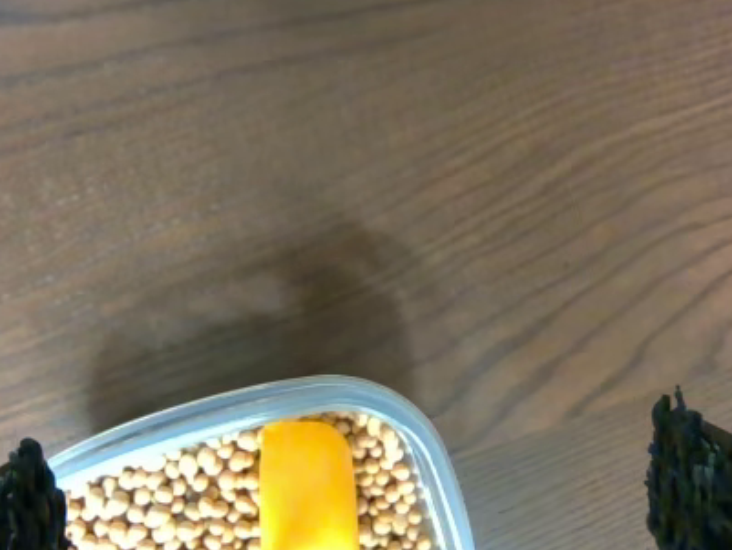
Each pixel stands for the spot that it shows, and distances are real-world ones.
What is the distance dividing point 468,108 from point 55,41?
18.5 centimetres

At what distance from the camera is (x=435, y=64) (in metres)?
0.271

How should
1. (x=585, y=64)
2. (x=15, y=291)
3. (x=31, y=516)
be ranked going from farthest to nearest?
(x=585, y=64), (x=15, y=291), (x=31, y=516)

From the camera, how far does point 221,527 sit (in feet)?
0.693

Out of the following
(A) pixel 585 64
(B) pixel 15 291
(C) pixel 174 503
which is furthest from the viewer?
(A) pixel 585 64

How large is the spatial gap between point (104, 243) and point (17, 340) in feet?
0.188

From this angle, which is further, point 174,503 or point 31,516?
point 174,503

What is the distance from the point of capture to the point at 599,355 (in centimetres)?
29.0

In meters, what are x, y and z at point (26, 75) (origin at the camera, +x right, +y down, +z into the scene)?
(-0.147, -0.086, 0.246)

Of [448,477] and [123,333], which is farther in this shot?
[123,333]

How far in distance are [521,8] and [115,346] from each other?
0.789 feet

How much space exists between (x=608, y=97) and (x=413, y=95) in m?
0.094

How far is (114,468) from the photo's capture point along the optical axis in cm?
19.6

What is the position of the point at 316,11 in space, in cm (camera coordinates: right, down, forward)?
(-2.2, -11.8, 26.2)

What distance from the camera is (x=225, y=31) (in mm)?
257

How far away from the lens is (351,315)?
272mm

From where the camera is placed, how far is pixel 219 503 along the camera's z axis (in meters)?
0.211

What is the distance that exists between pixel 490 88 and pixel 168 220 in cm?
15.8

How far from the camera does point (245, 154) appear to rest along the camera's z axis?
0.858 ft

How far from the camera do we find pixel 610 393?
29.2cm

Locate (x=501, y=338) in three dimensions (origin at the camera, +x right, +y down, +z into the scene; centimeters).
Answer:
(6.3, 3.0, 28.3)

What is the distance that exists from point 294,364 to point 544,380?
119mm

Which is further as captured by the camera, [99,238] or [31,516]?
[99,238]
